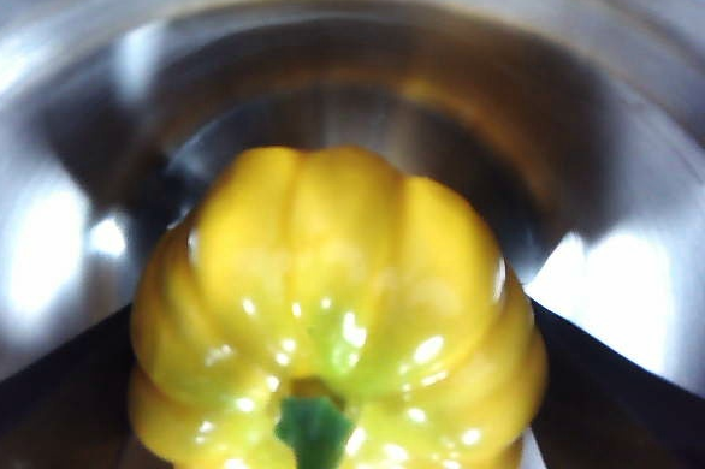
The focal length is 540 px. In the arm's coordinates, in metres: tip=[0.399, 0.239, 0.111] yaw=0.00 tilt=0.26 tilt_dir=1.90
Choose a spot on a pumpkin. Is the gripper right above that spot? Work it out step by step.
Pumpkin: pixel (339, 314)
Where the gripper would land: (334, 309)
Gap right in the image ≈ 0.004 m
Gap up in the image ≈ 0.018 m
Image right, in the arm's axes = (cos(yaw), sin(yaw)) = (cos(0.00), sin(0.00)) = (1.000, 0.000)
Image up, in the arm's axes = (-sin(yaw), cos(yaw)) = (0.000, 1.000)
Move = gap right × image right + gap up × image up = 0.004 × (1.000, 0.000) + 0.018 × (0.000, 1.000) = (0.004, 0.018) m
New position = tip + move = (0.399, 0.239) + (0.004, 0.018) = (0.403, 0.257) m
Length of the move = √(0.004² + 0.018²) = 0.018 m
Lined up (within 0.02 m)? 0.018 < 0.02, so yes
